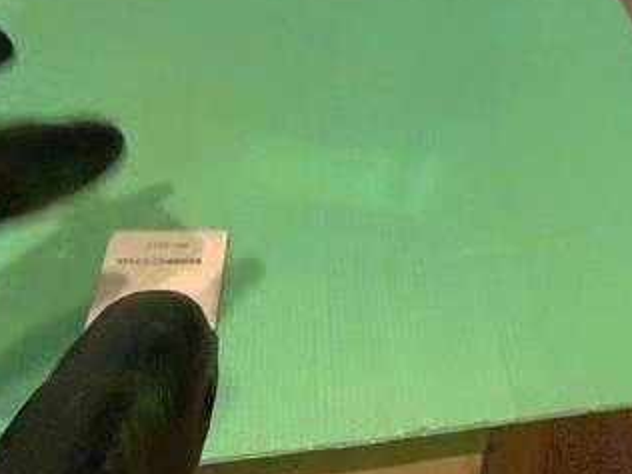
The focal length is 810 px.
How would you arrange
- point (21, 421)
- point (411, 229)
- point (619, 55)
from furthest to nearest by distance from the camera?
point (619, 55) → point (411, 229) → point (21, 421)

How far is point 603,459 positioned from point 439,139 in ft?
1.823

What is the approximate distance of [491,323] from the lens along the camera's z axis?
293 millimetres

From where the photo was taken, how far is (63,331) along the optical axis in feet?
1.081

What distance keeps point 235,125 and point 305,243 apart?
0.319ft

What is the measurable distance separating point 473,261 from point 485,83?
0.399 feet

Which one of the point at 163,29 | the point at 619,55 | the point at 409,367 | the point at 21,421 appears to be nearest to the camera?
the point at 21,421

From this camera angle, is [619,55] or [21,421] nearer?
[21,421]

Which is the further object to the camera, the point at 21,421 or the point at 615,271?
the point at 615,271

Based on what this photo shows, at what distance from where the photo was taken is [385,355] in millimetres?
292

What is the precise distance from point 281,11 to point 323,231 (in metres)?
0.197

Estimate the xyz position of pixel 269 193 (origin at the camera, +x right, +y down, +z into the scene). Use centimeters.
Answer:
(-2.0, -1.9, 36.5)

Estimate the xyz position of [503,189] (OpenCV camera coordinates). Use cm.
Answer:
(8.1, -2.0, 34.1)

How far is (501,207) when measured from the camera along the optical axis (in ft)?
1.094

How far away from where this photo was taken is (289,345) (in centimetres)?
30.3

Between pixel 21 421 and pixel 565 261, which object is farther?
pixel 565 261

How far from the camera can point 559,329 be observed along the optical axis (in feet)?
0.934

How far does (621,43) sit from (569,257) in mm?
153

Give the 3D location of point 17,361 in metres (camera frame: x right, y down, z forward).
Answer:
(-0.116, 0.049, 0.323)

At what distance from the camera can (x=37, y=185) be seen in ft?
0.984

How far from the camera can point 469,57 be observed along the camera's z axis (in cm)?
41.8

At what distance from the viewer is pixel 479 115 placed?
14.99 inches

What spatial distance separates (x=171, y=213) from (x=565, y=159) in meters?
0.177
